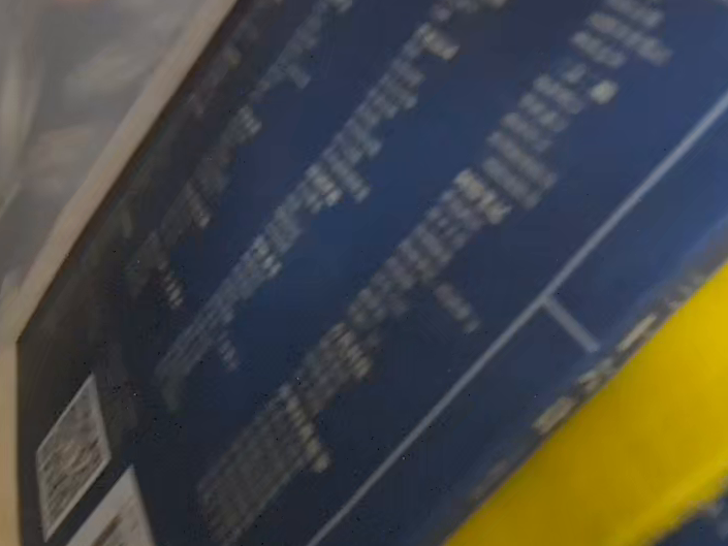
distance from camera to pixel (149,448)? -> 0.128m, roughly.
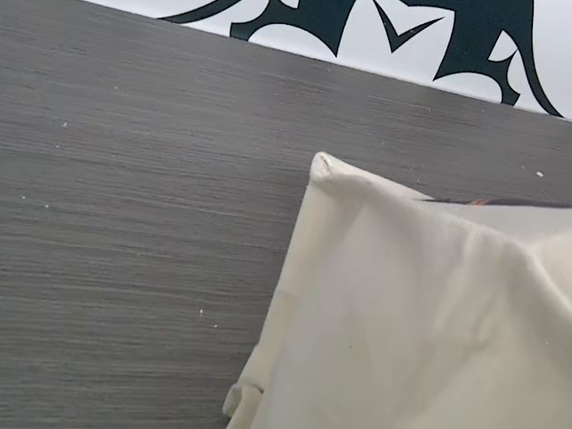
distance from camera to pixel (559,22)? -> 0.510m, roughly.
